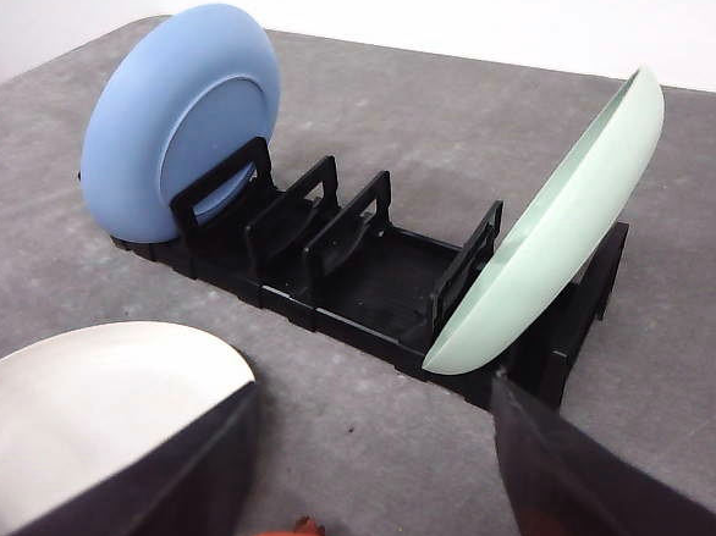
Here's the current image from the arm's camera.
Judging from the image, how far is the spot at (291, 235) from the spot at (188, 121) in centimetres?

That's roughly 11.9cm.

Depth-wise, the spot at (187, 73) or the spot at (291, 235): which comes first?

Closer: the spot at (187, 73)

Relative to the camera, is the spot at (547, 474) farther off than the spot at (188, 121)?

No

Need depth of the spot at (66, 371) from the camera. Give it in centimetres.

The camera is 39.1cm from the spot at (66, 371).

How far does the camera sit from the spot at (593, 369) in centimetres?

I'd say 35.8cm.

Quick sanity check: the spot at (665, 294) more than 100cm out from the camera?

No

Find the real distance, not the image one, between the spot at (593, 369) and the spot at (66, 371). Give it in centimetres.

That's roughly 35.7cm.

